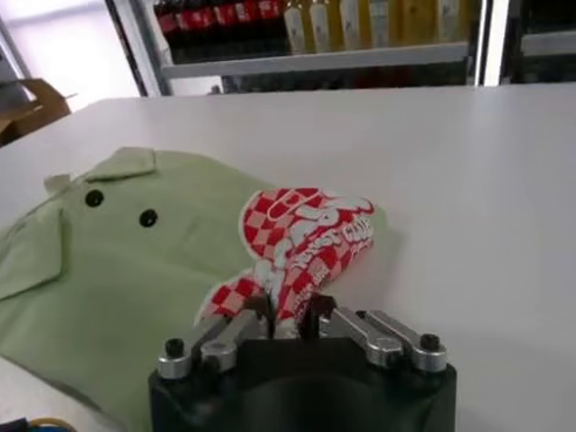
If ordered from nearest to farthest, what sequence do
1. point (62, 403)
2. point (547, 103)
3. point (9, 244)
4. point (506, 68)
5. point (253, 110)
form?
point (62, 403)
point (9, 244)
point (547, 103)
point (253, 110)
point (506, 68)

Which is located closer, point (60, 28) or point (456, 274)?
point (456, 274)

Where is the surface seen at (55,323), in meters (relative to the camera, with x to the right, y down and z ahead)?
(-0.157, 0.072, 0.257)

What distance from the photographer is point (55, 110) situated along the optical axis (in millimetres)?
2444

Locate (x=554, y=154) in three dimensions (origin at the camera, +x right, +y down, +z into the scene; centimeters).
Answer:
(21.8, -5.0, 32.2)

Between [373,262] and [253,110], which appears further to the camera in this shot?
[253,110]

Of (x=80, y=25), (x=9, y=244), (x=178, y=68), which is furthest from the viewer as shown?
(x=80, y=25)

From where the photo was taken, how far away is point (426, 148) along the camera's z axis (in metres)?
0.368

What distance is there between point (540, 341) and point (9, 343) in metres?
0.320

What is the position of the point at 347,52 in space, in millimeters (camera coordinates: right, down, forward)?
(144, -395, 946)

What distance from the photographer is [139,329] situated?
0.240 m

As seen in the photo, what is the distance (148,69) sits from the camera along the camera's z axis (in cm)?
211.2

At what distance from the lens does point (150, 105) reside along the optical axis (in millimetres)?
658

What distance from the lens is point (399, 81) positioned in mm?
1088

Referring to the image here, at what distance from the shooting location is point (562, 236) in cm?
25.0

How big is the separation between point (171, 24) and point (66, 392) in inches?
45.47

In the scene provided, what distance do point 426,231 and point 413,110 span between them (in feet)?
0.688

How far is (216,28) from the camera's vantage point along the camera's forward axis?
1088mm

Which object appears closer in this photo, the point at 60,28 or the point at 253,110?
the point at 253,110

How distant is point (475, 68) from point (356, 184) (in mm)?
615

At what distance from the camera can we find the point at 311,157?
398 millimetres

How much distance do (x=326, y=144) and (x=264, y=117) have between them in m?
0.132

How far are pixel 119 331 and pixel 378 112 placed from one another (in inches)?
14.00
